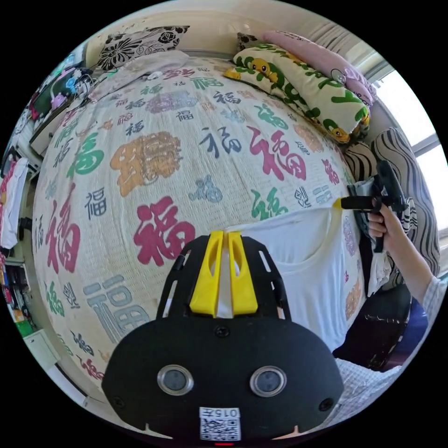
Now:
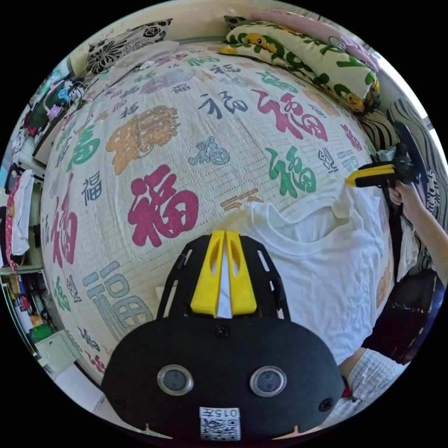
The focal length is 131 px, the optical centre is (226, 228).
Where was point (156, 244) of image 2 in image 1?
[159, 264]
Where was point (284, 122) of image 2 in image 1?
[270, 163]
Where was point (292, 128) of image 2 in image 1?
[276, 169]
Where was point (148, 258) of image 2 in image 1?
[151, 275]
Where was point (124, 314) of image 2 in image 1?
[124, 321]
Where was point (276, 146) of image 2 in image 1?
[259, 188]
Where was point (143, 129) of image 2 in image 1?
[148, 155]
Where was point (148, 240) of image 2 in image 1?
[152, 260]
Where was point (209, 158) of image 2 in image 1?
[205, 196]
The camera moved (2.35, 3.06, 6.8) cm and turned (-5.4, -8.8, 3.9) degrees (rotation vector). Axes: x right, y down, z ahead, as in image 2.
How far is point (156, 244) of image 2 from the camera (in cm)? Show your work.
Same point in image 1: (159, 264)
Lens distortion: too large to triangulate
Depth: about 20.4 cm
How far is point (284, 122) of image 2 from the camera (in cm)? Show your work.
Same point in image 1: (270, 163)
Lens distortion: too large to triangulate
Depth: about 25.3 cm
